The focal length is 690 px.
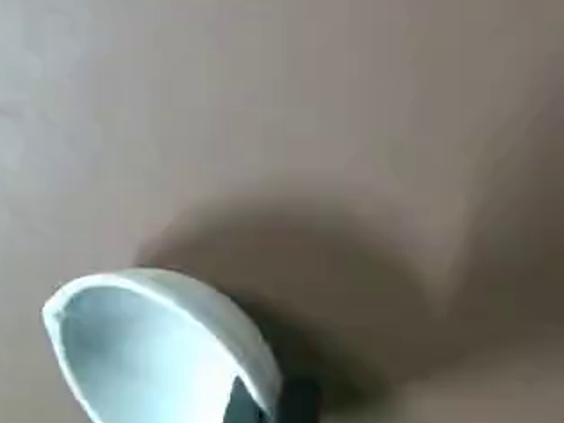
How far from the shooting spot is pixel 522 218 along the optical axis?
13.7 cm

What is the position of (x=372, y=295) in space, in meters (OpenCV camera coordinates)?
(0.020, 0.019, 0.156)

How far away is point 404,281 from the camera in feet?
0.497

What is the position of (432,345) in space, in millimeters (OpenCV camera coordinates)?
(34, 30, 157)

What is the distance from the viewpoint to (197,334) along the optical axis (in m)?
0.168

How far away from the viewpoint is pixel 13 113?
0.535 ft

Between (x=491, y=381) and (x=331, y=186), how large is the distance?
5.8 centimetres

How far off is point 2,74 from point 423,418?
0.416 feet

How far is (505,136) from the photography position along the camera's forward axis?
5.15 inches

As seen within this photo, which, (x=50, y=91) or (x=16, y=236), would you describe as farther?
(x=16, y=236)

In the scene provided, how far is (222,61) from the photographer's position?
0.464 feet

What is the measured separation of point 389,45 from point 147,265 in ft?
0.264

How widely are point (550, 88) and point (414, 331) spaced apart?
0.062m

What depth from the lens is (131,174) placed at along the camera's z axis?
161 millimetres

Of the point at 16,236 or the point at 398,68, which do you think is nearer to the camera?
the point at 398,68

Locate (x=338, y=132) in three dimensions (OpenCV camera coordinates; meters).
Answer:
(0.012, -0.016, 0.141)

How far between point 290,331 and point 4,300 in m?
0.080

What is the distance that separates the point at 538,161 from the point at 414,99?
0.088 feet

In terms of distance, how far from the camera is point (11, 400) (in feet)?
0.684

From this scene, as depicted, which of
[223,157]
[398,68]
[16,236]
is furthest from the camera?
[16,236]

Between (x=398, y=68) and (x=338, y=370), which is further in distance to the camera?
(x=338, y=370)

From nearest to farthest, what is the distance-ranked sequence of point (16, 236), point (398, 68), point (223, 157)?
point (398, 68), point (223, 157), point (16, 236)

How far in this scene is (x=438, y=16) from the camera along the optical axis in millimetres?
125
